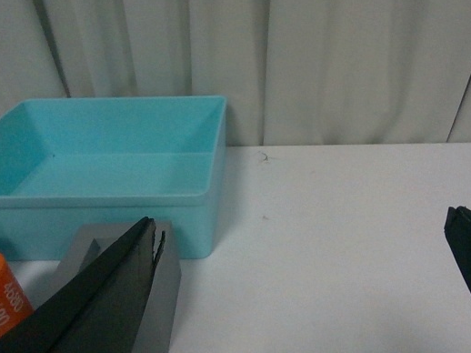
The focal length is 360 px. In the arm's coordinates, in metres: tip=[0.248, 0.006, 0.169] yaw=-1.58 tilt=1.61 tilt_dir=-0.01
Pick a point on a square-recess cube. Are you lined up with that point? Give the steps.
Square-recess cube: pixel (168, 289)
Spot straight below the gripper: below the image
Error right in the image ≈ -0.095 m
Error up in the image ≈ 0.153 m
Image right, in the arm's axes = (cos(yaw), sin(yaw)) = (cos(-1.58), sin(-1.58)) = (-0.009, -1.000)
Image up, in the arm's axes = (-sin(yaw), cos(yaw)) = (1.000, -0.009)
Move = error right · image right + error up · image up = -0.095 · (-0.009, -1.000) + 0.153 · (1.000, -0.009) = (0.154, 0.094) m
Target = tip + move = (0.248, 0.006) + (0.154, 0.094) = (0.402, 0.100) m
Distance to move = √(0.154² + 0.094²) = 0.180 m
Lined up (within 0.02 m)? 0.180 ≥ 0.02, so no
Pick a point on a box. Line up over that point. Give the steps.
Box: pixel (104, 216)
Spot straight below the gripper: below the image
Error right in the image ≈ -0.171 m
Error up in the image ≈ 0.212 m
Image right, in the arm's axes = (cos(yaw), sin(yaw)) = (cos(-1.58), sin(-1.58)) = (-0.009, -1.000)
Image up, in the arm's axes = (-sin(yaw), cos(yaw)) = (1.000, -0.009)
Move = error right · image right + error up · image up = -0.171 · (-0.009, -1.000) + 0.212 · (1.000, -0.009) = (0.214, 0.169) m
Target = tip + move = (0.248, 0.006) + (0.214, 0.169) = (0.462, 0.175) m
Distance to move = √(0.214² + 0.169²) = 0.273 m
Already lined up (within 0.02 m)? 0.273 ≥ 0.02, so no
